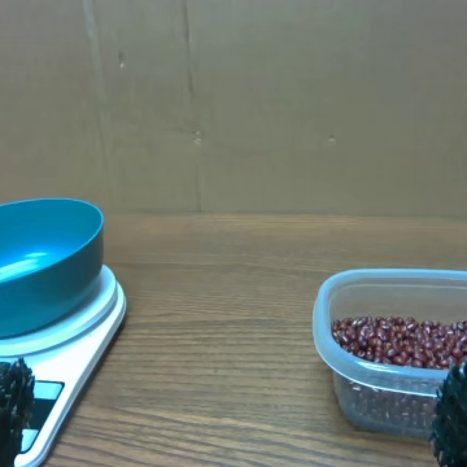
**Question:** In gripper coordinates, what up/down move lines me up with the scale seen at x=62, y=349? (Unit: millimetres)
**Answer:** Go 160 mm down.

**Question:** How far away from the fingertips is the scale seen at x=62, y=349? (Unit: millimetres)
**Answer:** 296 mm.

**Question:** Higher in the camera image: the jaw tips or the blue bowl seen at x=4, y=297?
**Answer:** In the camera image, the blue bowl seen at x=4, y=297 appears higher than the jaw tips.

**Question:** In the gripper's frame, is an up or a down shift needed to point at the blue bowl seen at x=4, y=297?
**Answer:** Shift down.

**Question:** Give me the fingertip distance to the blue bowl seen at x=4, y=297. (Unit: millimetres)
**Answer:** About 271 mm from the blue bowl.

